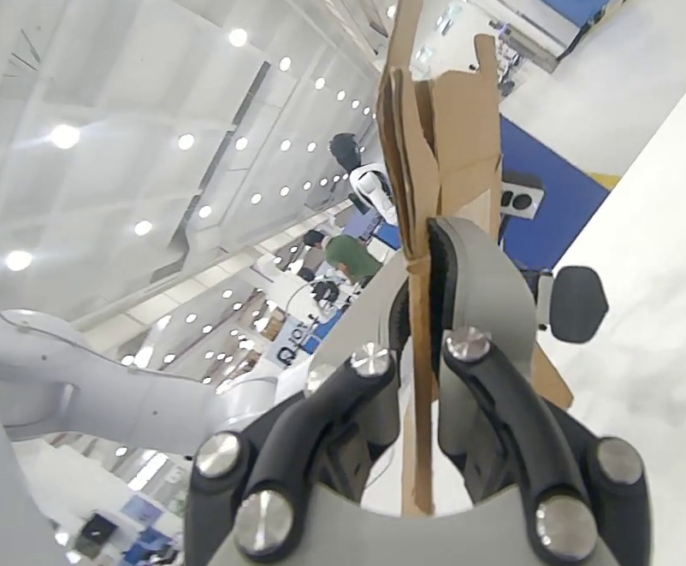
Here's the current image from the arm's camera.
Of the surface at (645, 387) and the surface at (459, 424), the one in front from the camera's view is the surface at (459, 424).
The actual distance between the surface at (558, 295) and the surface at (663, 174) is close to 364 millimetres.
Of the surface at (663, 174) and the surface at (641, 412), the one sitting further away is the surface at (663, 174).
The surface at (558, 295) lies at roughly 298 millimetres from the camera.
The camera sees the surface at (653, 391) at a depth of 337 millimetres.
In the real scene, the surface at (645, 387) and the surface at (459, 424) are separated by 371 millimetres, point to point.
The surface at (80, 45) has a depth from the camera of 3922 millimetres.
